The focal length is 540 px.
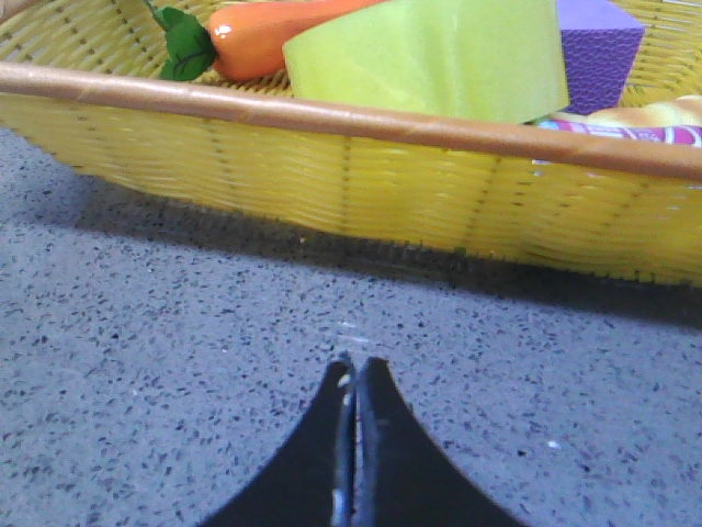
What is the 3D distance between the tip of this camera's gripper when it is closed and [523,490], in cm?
6.3

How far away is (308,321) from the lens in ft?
0.619

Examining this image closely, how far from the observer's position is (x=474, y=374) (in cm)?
17.6

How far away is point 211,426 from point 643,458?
12.5 centimetres

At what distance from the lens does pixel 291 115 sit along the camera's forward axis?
159 mm

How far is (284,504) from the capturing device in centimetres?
6.7

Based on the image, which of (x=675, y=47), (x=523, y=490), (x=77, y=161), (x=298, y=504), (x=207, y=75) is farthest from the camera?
(x=675, y=47)

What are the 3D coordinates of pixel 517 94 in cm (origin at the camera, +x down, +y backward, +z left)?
(-5.5, -18.9, -5.7)

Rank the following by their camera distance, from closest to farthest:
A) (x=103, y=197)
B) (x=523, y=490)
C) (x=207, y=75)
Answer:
(x=523, y=490)
(x=103, y=197)
(x=207, y=75)

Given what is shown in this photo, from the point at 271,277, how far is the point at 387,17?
10.0 centimetres

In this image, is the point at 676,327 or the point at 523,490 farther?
the point at 676,327

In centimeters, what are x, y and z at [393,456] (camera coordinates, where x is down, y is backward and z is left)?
(2.9, -7.8, -0.5)

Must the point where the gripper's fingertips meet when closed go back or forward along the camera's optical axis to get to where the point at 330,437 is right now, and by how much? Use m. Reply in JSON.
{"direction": "back", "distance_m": 0.034}

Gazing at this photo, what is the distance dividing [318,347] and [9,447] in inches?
3.57

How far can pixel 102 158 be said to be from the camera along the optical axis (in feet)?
0.668

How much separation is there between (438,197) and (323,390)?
102 millimetres

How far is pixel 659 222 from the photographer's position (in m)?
0.174

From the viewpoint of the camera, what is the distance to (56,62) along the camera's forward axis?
0.813ft

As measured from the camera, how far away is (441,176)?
0.567ft

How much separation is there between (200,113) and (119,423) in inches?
3.68

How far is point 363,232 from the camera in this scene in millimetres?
216

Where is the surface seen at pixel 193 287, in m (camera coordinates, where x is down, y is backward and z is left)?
(0.013, -0.198, 0.059)

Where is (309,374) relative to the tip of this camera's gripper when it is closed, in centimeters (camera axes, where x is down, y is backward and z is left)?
(0.7, -5.5, 1.5)

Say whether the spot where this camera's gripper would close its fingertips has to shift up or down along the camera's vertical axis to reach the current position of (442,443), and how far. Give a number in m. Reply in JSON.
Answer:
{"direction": "down", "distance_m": 0.023}

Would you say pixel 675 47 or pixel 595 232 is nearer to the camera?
pixel 595 232

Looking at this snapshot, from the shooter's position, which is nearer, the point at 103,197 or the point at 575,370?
the point at 575,370

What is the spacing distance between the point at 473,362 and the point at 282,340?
0.064 m
